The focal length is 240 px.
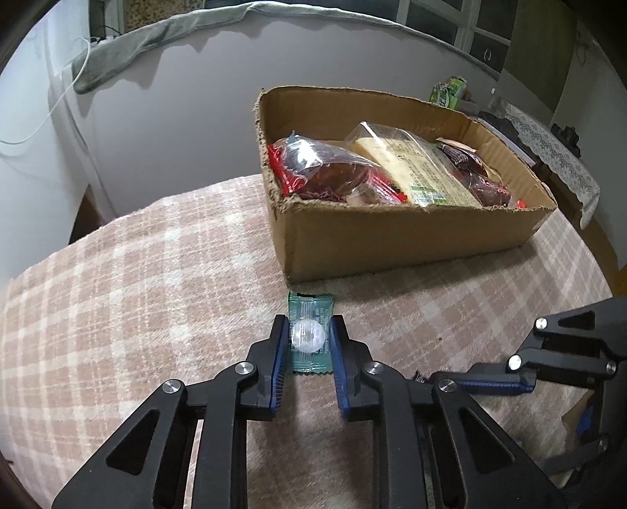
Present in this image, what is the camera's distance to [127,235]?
152mm

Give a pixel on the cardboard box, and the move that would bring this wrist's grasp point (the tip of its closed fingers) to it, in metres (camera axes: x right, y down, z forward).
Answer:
(392, 243), offset (0.043, -0.044, -0.012)

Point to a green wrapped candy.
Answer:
(310, 333)

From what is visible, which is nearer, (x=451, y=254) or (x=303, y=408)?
(x=303, y=408)

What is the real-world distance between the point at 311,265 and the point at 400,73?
30.20 inches

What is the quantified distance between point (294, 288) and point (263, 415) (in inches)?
3.22

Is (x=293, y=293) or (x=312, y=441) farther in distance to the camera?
(x=293, y=293)

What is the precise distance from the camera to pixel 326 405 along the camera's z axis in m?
0.10

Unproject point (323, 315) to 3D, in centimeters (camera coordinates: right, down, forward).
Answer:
(0.8, 3.0, 12.9)

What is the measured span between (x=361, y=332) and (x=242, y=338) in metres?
0.07

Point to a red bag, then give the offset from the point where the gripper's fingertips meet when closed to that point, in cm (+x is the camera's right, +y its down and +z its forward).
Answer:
[325,168], offset (0.8, -7.8, -2.4)

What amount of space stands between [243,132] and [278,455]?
633mm

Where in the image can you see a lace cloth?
(549, 149)

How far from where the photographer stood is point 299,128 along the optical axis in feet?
0.70

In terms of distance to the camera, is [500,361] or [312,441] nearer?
[312,441]

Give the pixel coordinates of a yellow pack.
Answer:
(415, 165)

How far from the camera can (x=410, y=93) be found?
2.016 feet

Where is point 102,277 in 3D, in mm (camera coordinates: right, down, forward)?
(-153, 13, 131)

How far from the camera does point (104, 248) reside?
14.4 cm

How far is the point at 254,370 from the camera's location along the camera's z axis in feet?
0.26

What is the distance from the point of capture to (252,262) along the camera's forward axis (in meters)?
0.15

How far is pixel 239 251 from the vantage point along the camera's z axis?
0.15m
